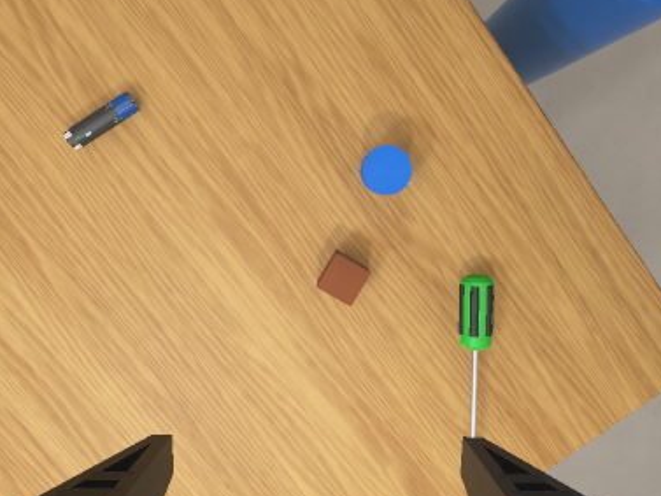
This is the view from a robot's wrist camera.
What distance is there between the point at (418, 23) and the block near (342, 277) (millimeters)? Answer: 174 millimeters.
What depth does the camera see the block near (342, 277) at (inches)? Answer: 14.3 inches.
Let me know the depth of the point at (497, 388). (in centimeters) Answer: 40.0 centimeters.
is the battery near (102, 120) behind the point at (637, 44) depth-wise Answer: No.
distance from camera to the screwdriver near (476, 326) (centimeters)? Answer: 37.1 centimeters.
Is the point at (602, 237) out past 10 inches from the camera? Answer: Yes.
